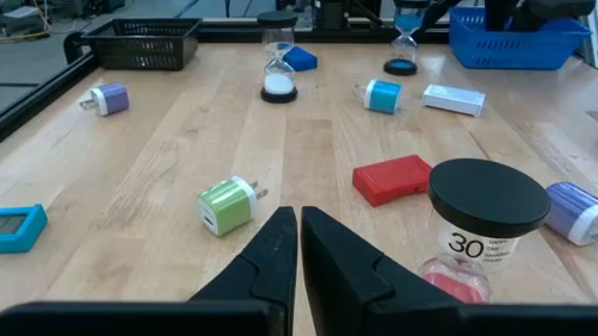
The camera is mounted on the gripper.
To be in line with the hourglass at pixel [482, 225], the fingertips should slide 0.077 m right.
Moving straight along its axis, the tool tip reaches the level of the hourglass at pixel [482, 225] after 0.034 m.
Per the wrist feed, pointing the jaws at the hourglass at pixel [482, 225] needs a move down.
